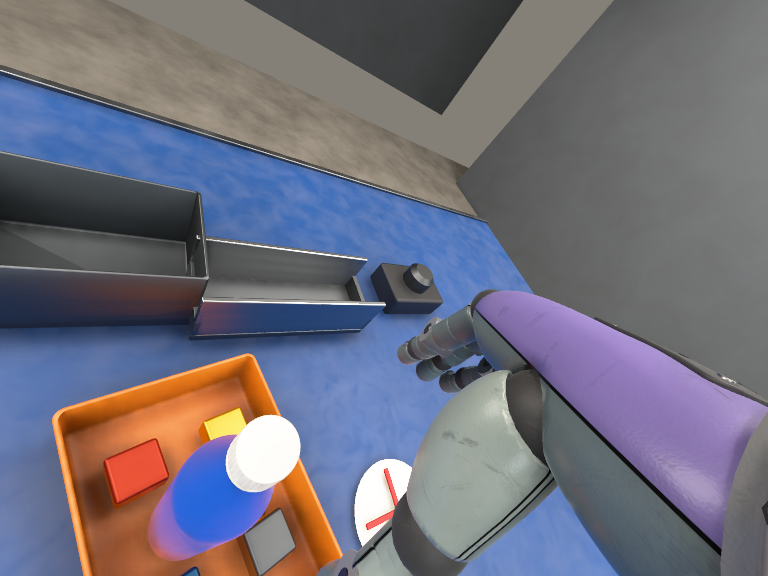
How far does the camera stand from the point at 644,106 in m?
2.464

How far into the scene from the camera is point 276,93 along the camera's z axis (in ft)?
8.724

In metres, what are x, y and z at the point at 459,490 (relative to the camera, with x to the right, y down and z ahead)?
(0.018, 0.047, 0.075)

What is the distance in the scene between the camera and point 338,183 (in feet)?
2.462

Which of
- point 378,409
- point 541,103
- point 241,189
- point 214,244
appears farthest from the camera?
point 541,103

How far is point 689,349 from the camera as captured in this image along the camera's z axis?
2.205 m

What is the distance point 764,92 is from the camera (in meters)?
2.001

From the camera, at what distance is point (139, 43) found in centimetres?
202.9

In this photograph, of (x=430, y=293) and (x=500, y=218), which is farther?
(x=500, y=218)

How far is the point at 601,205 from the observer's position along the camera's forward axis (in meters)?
2.654

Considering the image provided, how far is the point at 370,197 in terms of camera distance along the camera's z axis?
795mm

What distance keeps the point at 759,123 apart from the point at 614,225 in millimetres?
917

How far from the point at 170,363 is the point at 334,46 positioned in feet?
16.663

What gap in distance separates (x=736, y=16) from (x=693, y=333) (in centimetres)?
208.5

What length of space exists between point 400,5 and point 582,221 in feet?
11.878

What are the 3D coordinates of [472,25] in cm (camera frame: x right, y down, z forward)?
(125.6, -372.6, 460.5)

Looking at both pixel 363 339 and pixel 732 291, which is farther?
pixel 732 291

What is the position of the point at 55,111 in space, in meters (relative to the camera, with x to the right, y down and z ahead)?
(-0.453, -0.243, 0.447)

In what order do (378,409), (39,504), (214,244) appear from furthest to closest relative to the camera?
(378,409)
(214,244)
(39,504)

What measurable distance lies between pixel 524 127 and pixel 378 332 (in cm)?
343.7

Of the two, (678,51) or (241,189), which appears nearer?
(241,189)

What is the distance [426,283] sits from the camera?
56.7 centimetres

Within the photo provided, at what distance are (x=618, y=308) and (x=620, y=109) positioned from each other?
5.194 ft
